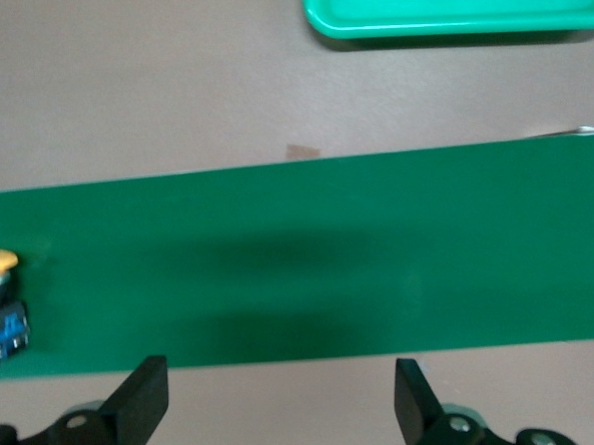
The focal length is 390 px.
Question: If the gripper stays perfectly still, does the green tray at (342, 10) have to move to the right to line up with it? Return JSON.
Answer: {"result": false}

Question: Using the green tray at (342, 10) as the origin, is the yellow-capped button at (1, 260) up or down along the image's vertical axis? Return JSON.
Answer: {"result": "down"}

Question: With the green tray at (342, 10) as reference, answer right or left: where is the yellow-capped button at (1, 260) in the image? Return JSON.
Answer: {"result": "left"}

